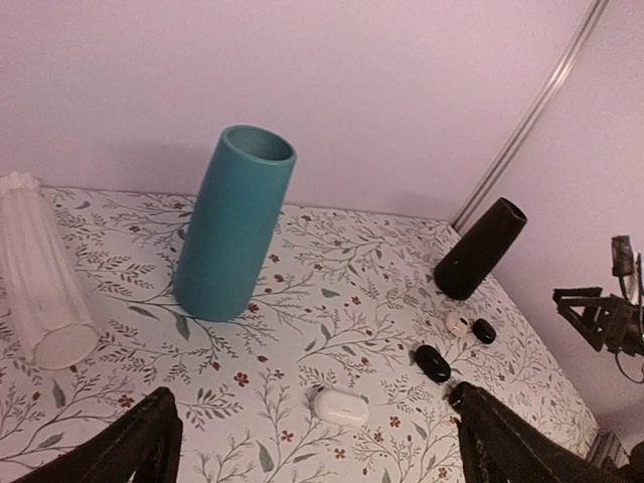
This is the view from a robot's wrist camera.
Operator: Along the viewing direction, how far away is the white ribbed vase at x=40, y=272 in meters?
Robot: 0.240
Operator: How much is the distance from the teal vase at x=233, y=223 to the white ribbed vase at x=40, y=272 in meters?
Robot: 0.192
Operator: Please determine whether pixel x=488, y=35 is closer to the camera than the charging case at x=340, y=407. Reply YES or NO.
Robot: NO
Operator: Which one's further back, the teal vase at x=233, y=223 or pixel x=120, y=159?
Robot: pixel x=120, y=159
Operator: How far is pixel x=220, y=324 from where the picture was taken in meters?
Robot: 0.390
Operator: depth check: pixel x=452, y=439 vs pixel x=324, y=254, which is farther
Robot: pixel x=324, y=254
